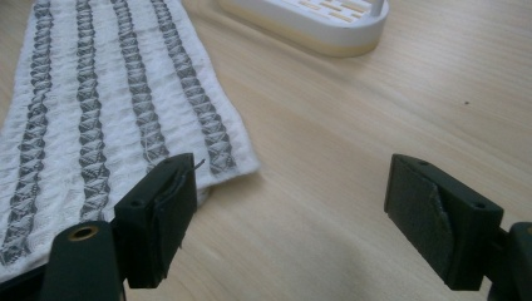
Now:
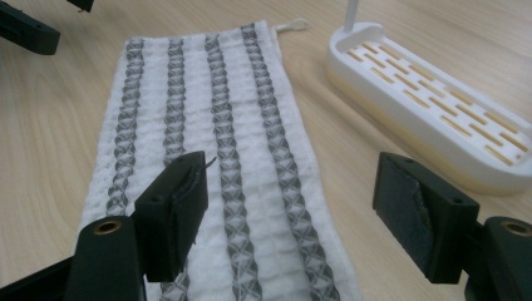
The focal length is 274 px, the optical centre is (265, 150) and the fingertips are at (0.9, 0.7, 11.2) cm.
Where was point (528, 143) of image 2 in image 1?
[365, 7]
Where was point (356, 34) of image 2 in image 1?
out of view
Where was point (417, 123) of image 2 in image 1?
[284, 13]
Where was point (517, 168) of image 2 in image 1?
[355, 23]
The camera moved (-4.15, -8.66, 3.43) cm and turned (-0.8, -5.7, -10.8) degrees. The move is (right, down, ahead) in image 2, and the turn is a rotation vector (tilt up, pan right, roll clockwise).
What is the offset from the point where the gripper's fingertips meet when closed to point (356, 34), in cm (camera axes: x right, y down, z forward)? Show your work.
In image 1: out of view, so can't triangulate
Depth ≈ 22.6 cm
Right of the camera ≈ 7.6 cm
Down from the camera ≈ -9.7 cm
From the fingertips = (right, down, depth) − fingertips = (7.6, -9.7, 22.6) − (0.9, 0.7, 11.2) = (6.7, -10.4, 11.4) cm
Would the fingertips close on that exact spot? no
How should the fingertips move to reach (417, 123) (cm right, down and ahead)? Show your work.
In image 1: (284, 13)
Lens distortion: small
With the camera's turn undone = (284, 13) rotated by (0.8, 5.7, 10.8) degrees = (338, 15)
Parallax in y = 15 − 123 = -108 px
Pixels from centre = 15 − 150 = -135 px
Depth = (focal length × move down − pixels from centre × move ahead) / parallax = (274 × (-8.66) − (-135) × 3.43) / (-108) = (-2372.84 − (-463.05)) / (-108) = -1909.79 / (-108) = 17.7 cm
Right of the camera = (x − centre x) × depth / focal length = (417 − 265) × 17.7 / 274 = 9.8 cm
Down from the camera = (y − centre y) × depth / focal length = (123 − 150) × 17.7 / 274 = -1.7 cm
From the fingertips = (right, down, depth) − fingertips = (9.8, -1.7, 17.7) − (0.9, 0.7, 11.2) = (8.9, -2.4, 6.5) cm
Would the fingertips close on that exact spot? no
